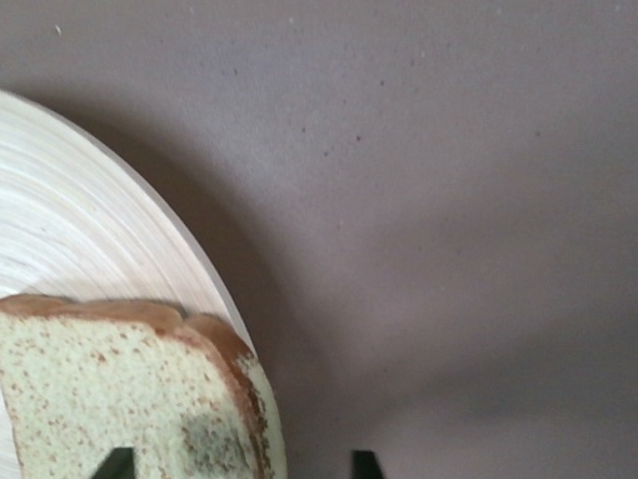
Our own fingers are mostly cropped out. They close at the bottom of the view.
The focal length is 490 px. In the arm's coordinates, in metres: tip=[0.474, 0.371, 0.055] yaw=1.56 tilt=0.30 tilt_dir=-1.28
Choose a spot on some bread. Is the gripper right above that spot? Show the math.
Bread: at (98, 375)
Spot straight below the gripper: (251, 461)
Offset right in the image ≈ -0.068 m
Offset up in the image ≈ 0.021 m
Image right, in the arm's axes = (cos(yaw), sin(yaw)) = (cos(1.56), sin(1.56)) = (0.011, 1.000)
Image up, in the arm's axes = (-sin(yaw), cos(yaw)) = (-1.000, 0.011)
Move = offset right × image right + offset up × image up = -0.068 × (0.011, 1.000) + 0.021 × (-1.000, 0.011) = (-0.022, -0.068) m
Target = tip + move = (0.474, 0.371) + (-0.022, -0.068) = (0.452, 0.303) m
Length of the move = √((-0.022)² + (-0.068)²) = 0.071 m
Lined up (within 0.02 m)? 0.071 ≥ 0.02, so no
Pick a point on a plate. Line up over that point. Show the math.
Plate: at (1, 200)
Spot straight below the gripper: (251, 461)
Offset right in the image ≈ -0.123 m
Offset up in the image ≈ 0.091 m
Image right, in the arm's axes = (cos(yaw), sin(yaw)) = (cos(1.56), sin(1.56)) = (0.011, 1.000)
Image up, in the arm's axes = (-sin(yaw), cos(yaw)) = (-1.000, 0.011)
Move = offset right × image right + offset up × image up = -0.123 × (0.011, 1.000) + 0.091 × (-1.000, 0.011) = (-0.092, -0.122) m
Target = tip + move = (0.474, 0.371) + (-0.092, -0.122) = (0.382, 0.249) m
Length of the move = √((-0.092)² + (-0.122)²) = 0.153 m
Lined up before the move (within 0.02 m)? 0.153 ≥ 0.02, so no
